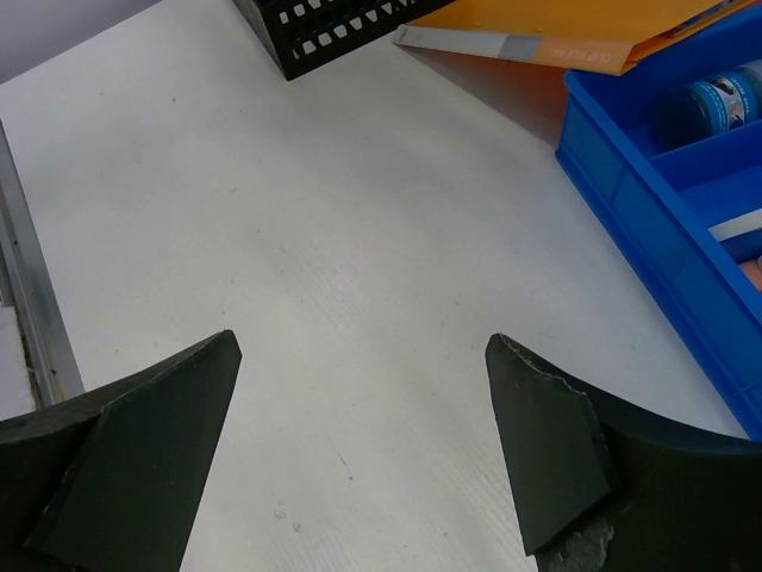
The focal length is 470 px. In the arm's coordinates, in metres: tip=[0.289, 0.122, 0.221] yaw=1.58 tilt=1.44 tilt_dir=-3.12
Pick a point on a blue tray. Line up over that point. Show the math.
Blue tray: at (657, 201)
Spot straight below the gripper: (415, 471)
Gap right in the image ≈ 0.171 m
Gap up in the image ≈ 0.145 m
Image right, in the arm's axes = (cos(yaw), sin(yaw)) = (cos(1.58), sin(1.58)) = (-0.009, 1.000)
Image up, in the arm's axes = (-sin(yaw), cos(yaw)) = (-1.000, -0.009)
Move = gap right · image right + gap up · image up = 0.171 · (-0.009, 1.000) + 0.145 · (-1.000, -0.009) = (-0.147, 0.170) m
New position = tip + move = (0.289, 0.122) + (-0.147, 0.170) = (0.142, 0.292) m
Length of the move = √((-0.147)² + 0.170²) = 0.225 m
Lined up before the move (within 0.02 m)? 0.225 ≥ 0.02, so no
